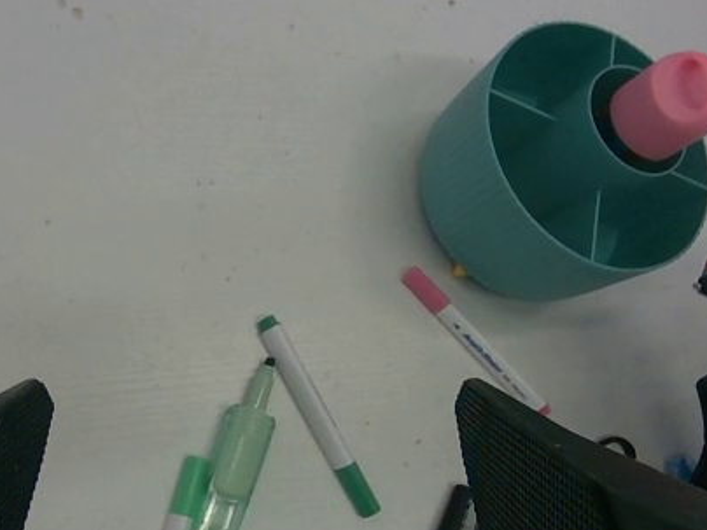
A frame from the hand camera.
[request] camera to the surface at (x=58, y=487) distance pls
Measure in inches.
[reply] 12.4 inches.
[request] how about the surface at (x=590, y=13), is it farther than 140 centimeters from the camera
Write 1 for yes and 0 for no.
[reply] 0
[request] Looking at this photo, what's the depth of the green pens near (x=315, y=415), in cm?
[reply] 37.1 centimeters.
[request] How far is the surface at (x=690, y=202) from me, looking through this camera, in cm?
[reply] 41.5 centimeters.
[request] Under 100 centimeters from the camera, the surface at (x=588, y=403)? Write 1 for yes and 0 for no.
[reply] 1
